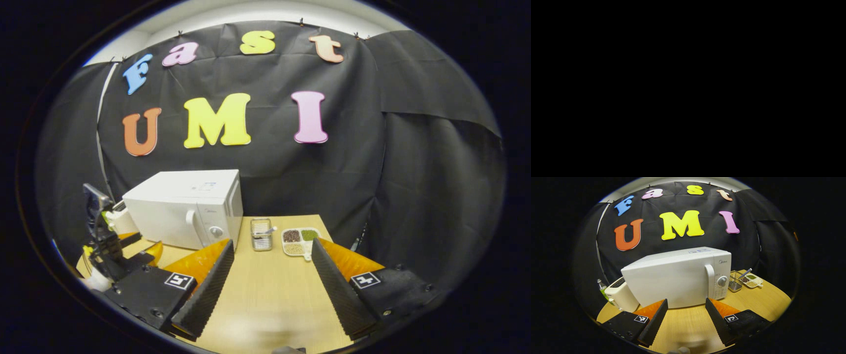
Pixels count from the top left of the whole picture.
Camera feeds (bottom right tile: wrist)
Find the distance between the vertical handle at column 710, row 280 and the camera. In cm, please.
Roughly 24 cm.
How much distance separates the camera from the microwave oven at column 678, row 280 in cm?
That's 24 cm.
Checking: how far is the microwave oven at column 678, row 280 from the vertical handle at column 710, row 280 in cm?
About 10 cm.
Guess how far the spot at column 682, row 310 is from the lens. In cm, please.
29 cm, roughly.
